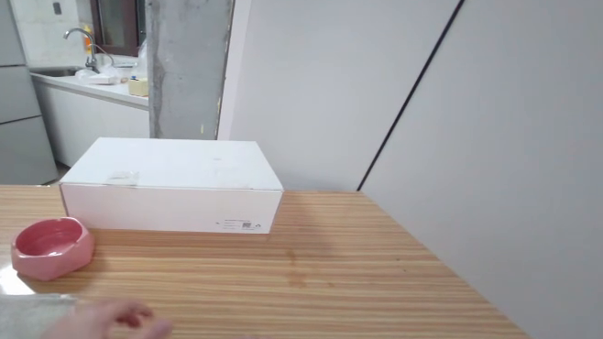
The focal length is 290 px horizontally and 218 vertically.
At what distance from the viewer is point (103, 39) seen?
160.2 cm

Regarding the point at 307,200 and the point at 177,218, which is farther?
the point at 307,200

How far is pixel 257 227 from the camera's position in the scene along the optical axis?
0.505 metres

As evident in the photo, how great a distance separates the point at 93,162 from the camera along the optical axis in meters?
0.406

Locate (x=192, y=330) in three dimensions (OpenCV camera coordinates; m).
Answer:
(-0.119, 0.246, 0.319)

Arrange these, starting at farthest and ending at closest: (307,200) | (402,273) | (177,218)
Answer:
(307,200)
(402,273)
(177,218)

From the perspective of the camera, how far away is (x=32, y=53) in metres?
1.740

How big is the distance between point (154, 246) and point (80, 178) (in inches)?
7.35

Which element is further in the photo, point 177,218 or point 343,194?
point 343,194

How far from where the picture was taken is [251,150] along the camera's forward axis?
58.2cm

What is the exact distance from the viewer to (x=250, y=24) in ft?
2.055

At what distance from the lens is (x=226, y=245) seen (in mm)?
469

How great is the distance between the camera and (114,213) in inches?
15.50

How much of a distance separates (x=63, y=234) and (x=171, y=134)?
0.531m

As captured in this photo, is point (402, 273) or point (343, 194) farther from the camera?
point (343, 194)

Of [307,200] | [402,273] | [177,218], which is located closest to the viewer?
[177,218]

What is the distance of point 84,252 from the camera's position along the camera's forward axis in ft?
1.094

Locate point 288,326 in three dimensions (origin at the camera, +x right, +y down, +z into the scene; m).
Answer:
(-0.018, 0.246, 0.373)

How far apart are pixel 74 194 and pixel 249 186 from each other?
27.5 centimetres

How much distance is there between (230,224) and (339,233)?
19.6 centimetres

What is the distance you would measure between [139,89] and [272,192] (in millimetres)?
838

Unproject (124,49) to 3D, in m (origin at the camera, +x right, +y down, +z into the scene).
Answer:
(-1.134, -1.090, 1.628)

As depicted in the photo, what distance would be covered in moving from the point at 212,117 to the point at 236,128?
8.4cm
